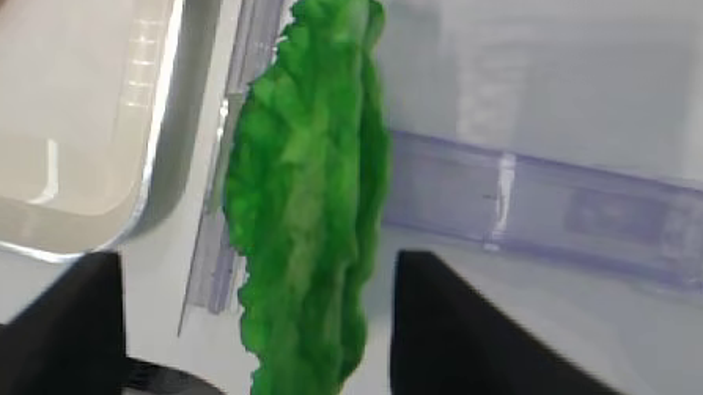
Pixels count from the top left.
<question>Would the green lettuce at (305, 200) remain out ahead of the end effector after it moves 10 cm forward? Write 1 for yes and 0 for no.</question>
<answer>0</answer>
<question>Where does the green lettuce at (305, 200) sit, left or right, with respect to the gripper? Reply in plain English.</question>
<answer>With the gripper as reference, the green lettuce at (305, 200) sits to the right.</answer>
